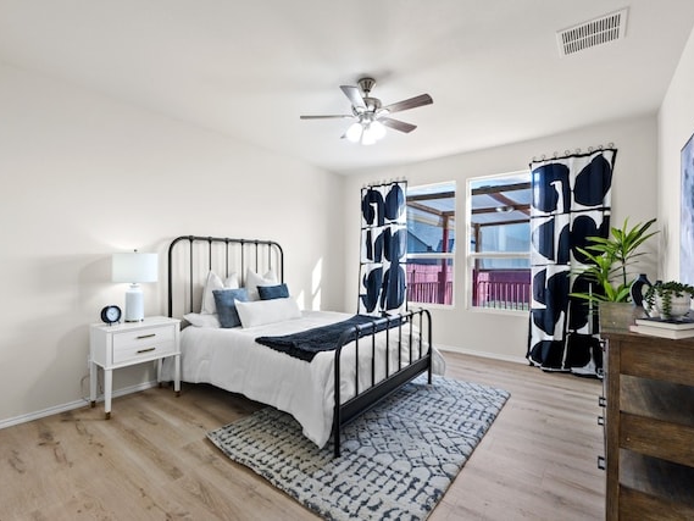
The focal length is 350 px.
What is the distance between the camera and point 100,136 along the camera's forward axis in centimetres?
304

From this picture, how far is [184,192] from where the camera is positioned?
12.0ft

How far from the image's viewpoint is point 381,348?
2.78 m

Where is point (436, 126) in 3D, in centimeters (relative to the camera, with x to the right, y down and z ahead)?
(94, -143, 375)

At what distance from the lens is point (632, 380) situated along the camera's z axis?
1896mm

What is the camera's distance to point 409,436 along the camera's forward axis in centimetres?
247

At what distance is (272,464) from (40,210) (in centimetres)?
262

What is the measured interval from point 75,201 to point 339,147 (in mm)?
2849

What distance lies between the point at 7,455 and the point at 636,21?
4724mm

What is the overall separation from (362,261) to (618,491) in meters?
4.31

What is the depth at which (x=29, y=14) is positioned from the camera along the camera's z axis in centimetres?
205

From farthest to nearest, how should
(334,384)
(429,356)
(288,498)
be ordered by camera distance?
(429,356)
(334,384)
(288,498)

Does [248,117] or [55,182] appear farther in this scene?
[248,117]

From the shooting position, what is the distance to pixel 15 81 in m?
2.60

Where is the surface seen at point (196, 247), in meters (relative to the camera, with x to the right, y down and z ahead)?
(-1.64, -0.15, 3.77)

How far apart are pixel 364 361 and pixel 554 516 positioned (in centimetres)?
133

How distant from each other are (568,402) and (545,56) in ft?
9.28

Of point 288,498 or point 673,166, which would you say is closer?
point 288,498

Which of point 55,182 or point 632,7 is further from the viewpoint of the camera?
point 55,182

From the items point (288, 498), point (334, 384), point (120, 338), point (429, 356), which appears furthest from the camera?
point (429, 356)

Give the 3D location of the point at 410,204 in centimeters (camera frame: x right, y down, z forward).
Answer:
(96, -85, 536)

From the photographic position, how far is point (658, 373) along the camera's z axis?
1336 millimetres

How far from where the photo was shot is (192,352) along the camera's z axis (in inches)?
126
